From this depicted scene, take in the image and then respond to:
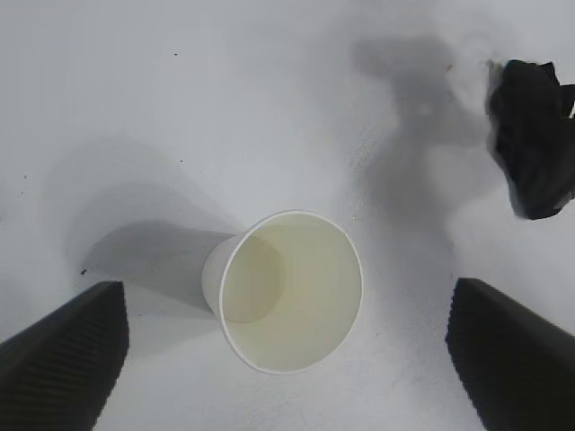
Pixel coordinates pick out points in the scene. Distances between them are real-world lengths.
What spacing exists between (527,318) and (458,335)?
0.97 inches

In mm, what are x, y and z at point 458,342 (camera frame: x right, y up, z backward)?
(42, -35, -119)

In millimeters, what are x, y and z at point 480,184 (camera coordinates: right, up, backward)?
(146, 15, -364)

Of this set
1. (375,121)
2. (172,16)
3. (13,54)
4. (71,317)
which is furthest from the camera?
(375,121)

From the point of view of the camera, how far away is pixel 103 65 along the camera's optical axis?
258 millimetres

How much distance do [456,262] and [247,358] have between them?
21.0 centimetres

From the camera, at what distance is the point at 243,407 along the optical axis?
271mm

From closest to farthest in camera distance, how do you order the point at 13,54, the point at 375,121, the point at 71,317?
the point at 71,317 → the point at 13,54 → the point at 375,121

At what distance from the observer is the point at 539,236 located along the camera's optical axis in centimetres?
38.4

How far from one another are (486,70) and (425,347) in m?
0.222

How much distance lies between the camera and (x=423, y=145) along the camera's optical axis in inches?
13.62

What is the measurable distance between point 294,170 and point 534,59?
0.814ft

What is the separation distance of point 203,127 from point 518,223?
0.262m

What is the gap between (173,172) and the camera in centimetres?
26.8

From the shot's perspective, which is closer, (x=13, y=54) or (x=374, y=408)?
(x=13, y=54)

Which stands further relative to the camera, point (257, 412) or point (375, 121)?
point (375, 121)

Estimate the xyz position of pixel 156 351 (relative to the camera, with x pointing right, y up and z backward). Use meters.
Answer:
(-0.074, -0.081, -0.254)

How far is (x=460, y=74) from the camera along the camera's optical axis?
364 mm

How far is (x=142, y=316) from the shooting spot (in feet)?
0.831

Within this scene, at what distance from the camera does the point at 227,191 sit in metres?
0.280

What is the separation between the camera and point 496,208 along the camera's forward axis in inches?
14.52

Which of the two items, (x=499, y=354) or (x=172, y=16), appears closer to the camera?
(x=499, y=354)

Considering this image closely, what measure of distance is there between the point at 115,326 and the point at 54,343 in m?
0.026
